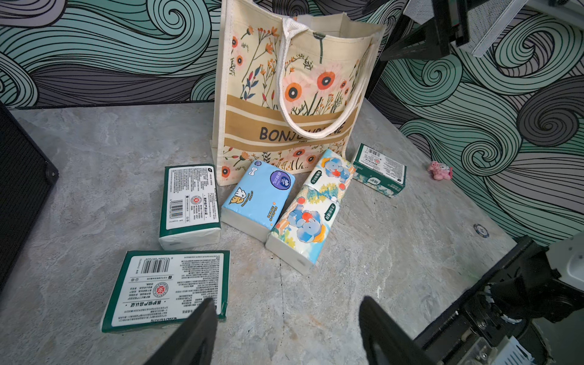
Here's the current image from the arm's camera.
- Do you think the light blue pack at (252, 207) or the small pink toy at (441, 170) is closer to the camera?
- the light blue pack
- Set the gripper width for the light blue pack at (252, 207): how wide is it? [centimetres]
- 9.7 cm
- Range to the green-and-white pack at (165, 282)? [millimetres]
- 269 mm
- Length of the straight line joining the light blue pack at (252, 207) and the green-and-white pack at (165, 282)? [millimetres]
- 163 mm
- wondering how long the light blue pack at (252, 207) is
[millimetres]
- 138 mm
